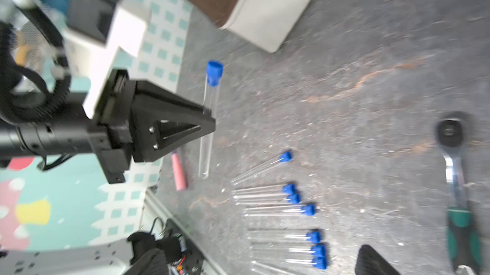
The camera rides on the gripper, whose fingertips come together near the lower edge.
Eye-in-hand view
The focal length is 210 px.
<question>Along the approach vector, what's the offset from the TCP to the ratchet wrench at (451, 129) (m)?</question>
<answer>0.149 m</answer>
